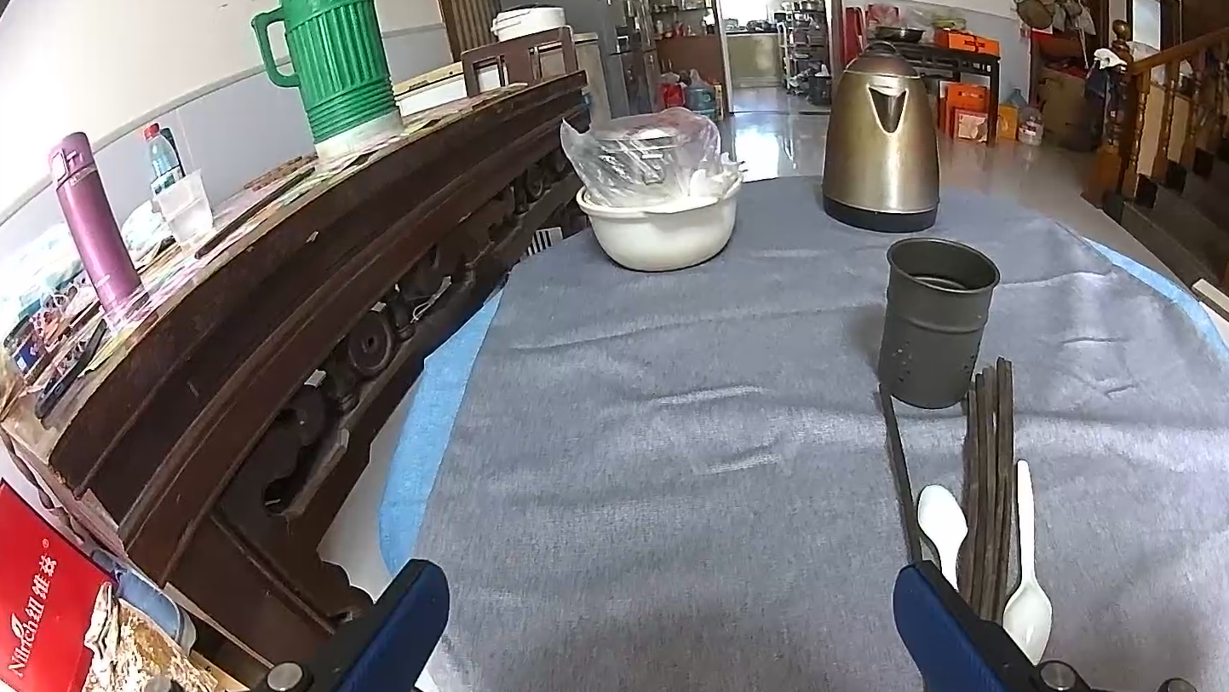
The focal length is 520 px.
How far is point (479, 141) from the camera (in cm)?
55.5
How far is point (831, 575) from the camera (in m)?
0.270
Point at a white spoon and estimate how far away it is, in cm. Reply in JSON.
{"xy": [1026, 619], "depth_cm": 22.1}
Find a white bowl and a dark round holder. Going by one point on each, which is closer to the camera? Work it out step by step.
White bowl: at (643, 239), depth: about 51.7 cm
Dark round holder: at (941, 296), depth: about 29.3 cm
Compare the depths: 29.3 < 51.7
Closer to the camera: dark round holder
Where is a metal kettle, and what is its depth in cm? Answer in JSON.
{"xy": [880, 181], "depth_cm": 54.6}
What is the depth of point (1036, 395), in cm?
34.6
